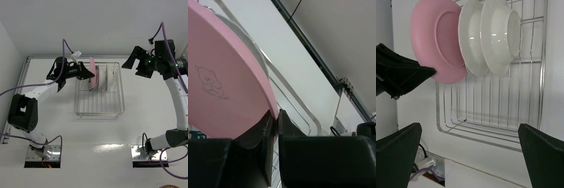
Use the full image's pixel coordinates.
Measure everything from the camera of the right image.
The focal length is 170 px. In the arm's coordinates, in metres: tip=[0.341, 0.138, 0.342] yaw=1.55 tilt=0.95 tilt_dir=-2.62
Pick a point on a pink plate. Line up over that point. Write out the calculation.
Pink plate: pixel (437, 46)
Where the gripper would land: (546, 101)
Gap right in the image ≈ -0.163 m
Gap up in the image ≈ 0.119 m
Image right, in the arm's axes = (cos(yaw), sin(yaw)) = (cos(1.55), sin(1.55)) = (0.021, 1.000)
Image up, in the arm's axes = (-sin(yaw), cos(yaw)) = (-1.000, 0.021)
Move = gap right × image right + gap up × image up = -0.163 × (0.021, 1.000) + 0.119 × (-1.000, 0.021) = (-0.122, -0.161) m
New position = tip + move = (0.341, 0.138) + (-0.122, -0.161) = (0.219, -0.023) m
Length of the move = √((-0.122)² + (-0.161)²) = 0.202 m
Lined up to begin with (within 0.02 m)? 0.202 ≥ 0.02, so no
